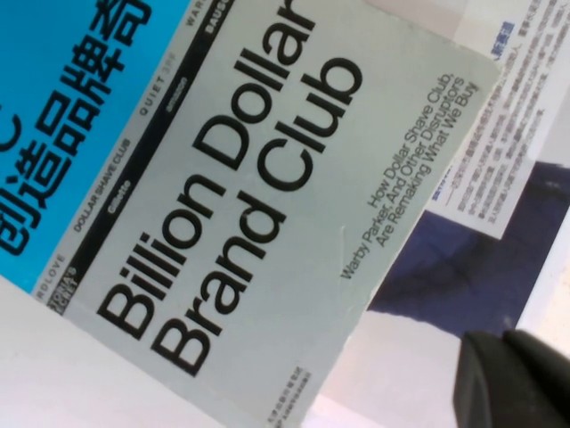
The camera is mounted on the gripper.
1. i need the depth for point x=202, y=116
Its depth is about 22.5 cm.
2. From the camera, how far is point x=282, y=28?
The camera is 22.0 cm from point x=282, y=28.
3. How far does point x=468, y=325 lie from the point of view of this shot?
I'd estimate 22.6 cm.
